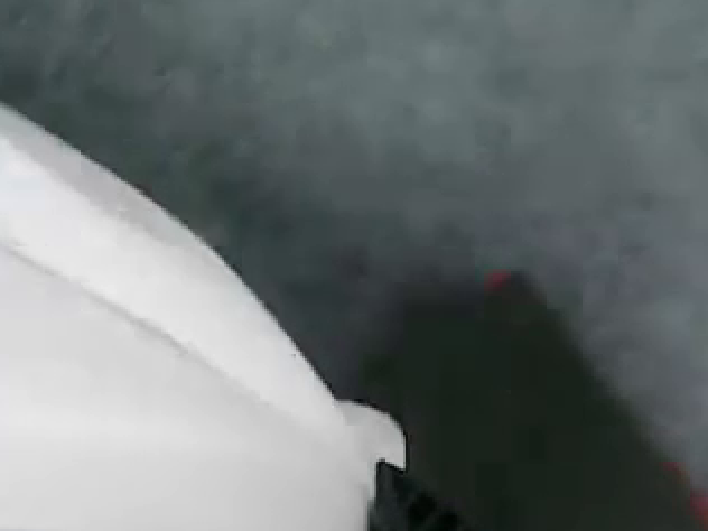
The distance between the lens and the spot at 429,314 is 35 centimeters.
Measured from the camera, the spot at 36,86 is 31 centimeters away.
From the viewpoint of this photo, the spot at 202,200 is 32 centimeters away.
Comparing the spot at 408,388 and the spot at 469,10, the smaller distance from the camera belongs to the spot at 408,388.
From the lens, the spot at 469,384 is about 32 centimeters away.
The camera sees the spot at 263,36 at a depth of 34 centimeters.
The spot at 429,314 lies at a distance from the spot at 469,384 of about 4 centimeters.
